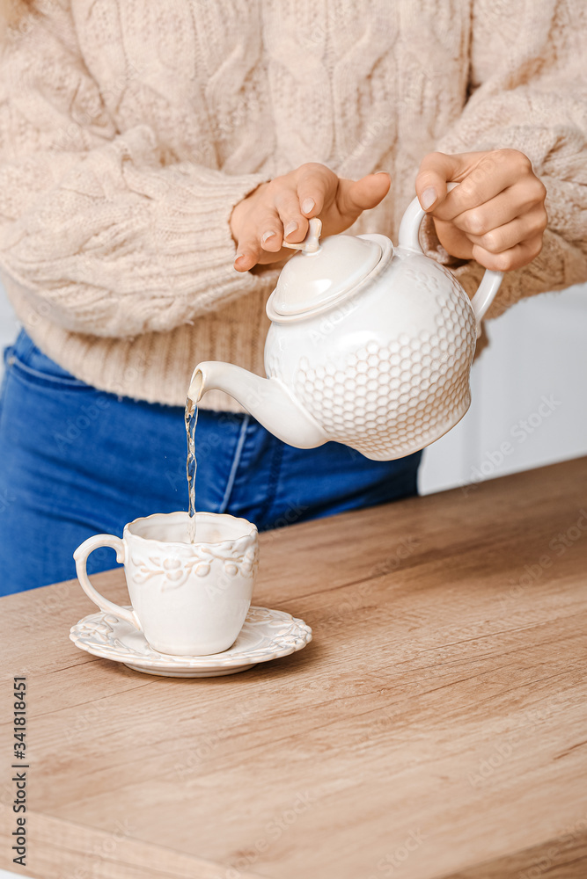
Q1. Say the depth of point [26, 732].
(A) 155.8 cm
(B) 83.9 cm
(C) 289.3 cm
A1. B

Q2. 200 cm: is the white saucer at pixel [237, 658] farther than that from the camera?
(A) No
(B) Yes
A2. A

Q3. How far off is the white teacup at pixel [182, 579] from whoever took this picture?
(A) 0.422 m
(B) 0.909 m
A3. B

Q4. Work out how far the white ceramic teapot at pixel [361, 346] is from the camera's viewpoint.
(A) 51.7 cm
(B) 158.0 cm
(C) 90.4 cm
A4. C

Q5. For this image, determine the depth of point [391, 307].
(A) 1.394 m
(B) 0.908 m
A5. B

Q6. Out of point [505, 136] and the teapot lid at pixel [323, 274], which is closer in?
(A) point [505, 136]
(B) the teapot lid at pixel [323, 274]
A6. B

